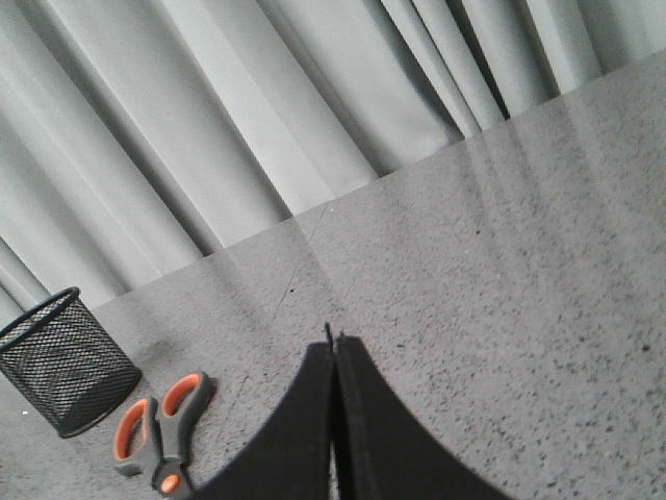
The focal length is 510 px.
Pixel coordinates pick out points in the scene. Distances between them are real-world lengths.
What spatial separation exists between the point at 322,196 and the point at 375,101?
0.138 meters

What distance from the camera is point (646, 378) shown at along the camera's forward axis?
7.80 inches

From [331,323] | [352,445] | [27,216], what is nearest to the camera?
[352,445]

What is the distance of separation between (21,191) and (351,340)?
0.796 m

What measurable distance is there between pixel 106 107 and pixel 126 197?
0.406ft

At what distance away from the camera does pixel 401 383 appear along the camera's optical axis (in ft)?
0.882

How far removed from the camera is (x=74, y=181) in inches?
30.17

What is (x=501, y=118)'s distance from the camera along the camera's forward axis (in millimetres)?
610

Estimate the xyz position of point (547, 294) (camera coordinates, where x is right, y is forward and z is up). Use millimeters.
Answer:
(112, 272, -29)

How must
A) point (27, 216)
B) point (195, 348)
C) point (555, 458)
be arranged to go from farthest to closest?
1. point (27, 216)
2. point (195, 348)
3. point (555, 458)

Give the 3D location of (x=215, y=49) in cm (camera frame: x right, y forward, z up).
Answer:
(-14.4, 60.9, 22.5)

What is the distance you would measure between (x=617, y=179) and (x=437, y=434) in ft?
0.721

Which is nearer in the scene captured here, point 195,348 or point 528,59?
point 195,348

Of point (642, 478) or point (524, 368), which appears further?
point (524, 368)

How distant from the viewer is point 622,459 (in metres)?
0.175

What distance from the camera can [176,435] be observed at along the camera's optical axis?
0.321 m

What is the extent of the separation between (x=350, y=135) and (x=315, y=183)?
0.076m

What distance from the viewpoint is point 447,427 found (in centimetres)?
22.7

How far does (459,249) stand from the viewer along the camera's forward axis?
1.201ft

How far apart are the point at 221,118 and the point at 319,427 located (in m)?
0.654

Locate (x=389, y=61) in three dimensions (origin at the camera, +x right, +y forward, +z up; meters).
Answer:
(0.064, 0.616, 0.213)

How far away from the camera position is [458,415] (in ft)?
0.754

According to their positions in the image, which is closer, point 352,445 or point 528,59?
point 352,445
